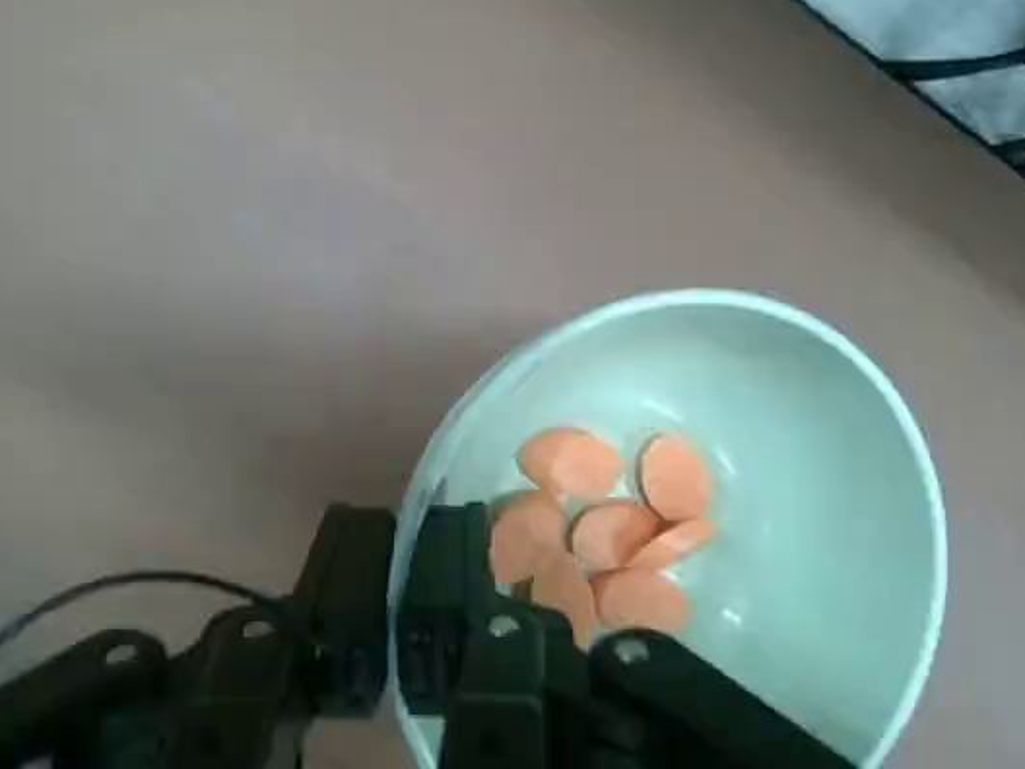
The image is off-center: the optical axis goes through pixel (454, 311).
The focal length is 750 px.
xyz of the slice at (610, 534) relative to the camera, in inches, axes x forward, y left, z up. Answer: (7.2, -1.5, -2.2)
